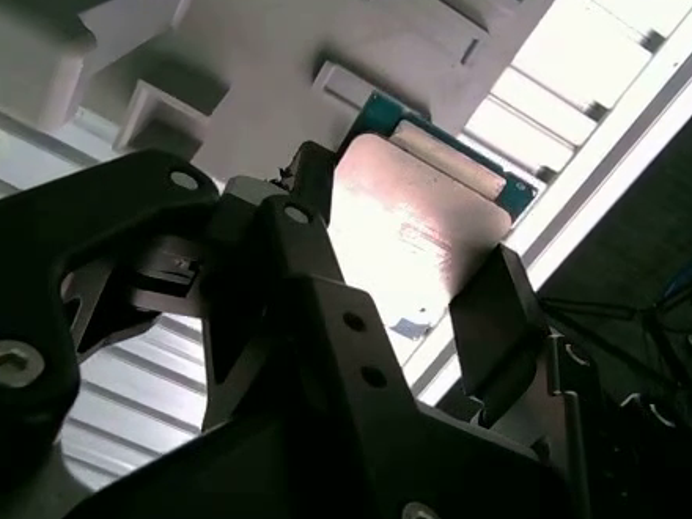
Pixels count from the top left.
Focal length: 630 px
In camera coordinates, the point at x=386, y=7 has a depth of 27 centimetres.
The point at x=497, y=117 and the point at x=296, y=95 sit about 10 centimetres from each other.
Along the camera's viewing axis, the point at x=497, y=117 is 31 centimetres out.
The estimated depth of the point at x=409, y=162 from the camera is 14 centimetres.
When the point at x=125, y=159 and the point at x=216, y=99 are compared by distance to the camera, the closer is the point at x=125, y=159.
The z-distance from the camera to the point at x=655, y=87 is 30 centimetres.
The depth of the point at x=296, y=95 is 30 centimetres.
